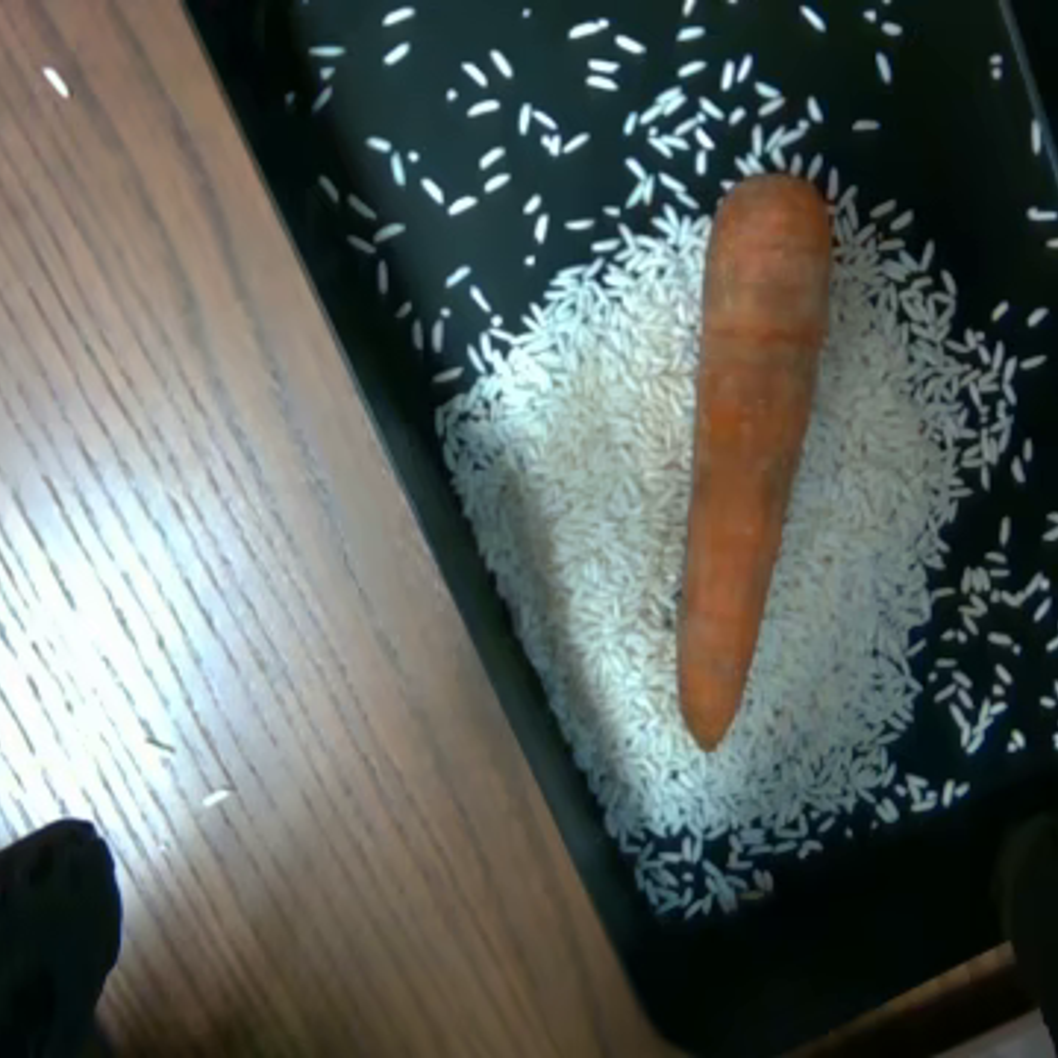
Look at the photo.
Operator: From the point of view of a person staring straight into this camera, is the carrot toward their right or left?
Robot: Left.
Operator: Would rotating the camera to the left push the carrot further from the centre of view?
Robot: Yes.
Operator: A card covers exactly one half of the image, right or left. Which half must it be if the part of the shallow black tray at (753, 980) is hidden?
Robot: Right.
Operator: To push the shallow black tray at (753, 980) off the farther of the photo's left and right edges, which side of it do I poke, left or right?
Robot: Right.
